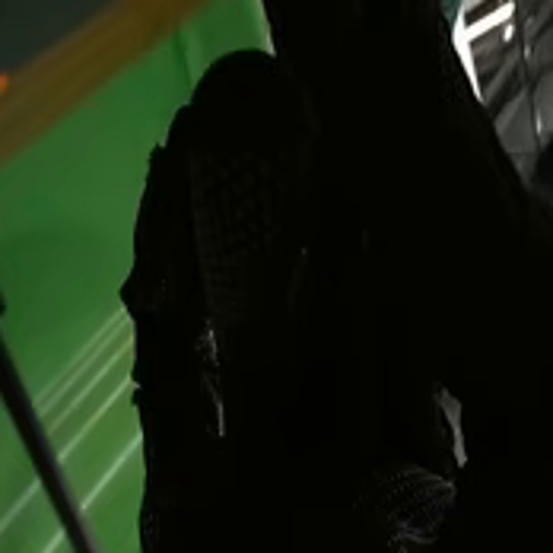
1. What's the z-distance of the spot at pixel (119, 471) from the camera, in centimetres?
120.0 centimetres.
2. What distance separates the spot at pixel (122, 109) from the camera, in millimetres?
1204 millimetres.
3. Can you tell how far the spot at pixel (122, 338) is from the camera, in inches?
47.4 inches.
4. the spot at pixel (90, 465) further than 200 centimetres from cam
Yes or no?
No.
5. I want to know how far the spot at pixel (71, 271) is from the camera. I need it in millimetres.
1132 millimetres.
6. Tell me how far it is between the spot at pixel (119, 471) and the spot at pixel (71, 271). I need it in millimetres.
393 millimetres.
